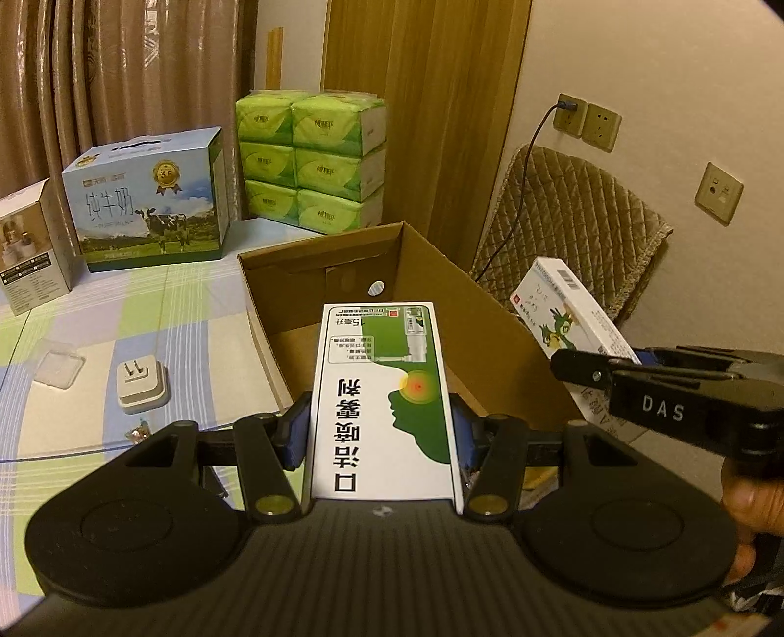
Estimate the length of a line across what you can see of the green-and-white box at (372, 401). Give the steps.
Actual span ≈ 4.8 cm
Edge pixels: (312, 397), (450, 408)
Span in pixels = √((450 - 312)² + (408 - 397)²) = 138 px
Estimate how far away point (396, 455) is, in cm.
10.6
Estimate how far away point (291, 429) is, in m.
0.102
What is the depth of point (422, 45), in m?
0.585
